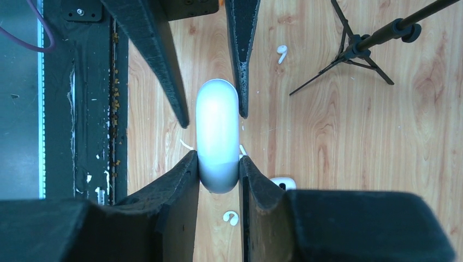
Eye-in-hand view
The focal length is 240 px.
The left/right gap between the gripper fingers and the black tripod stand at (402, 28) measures 20.2 centimeters right.
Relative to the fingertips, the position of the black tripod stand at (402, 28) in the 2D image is higher.
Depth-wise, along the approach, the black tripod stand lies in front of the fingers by 17.5 centimeters.
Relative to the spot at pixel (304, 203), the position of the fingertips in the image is higher.
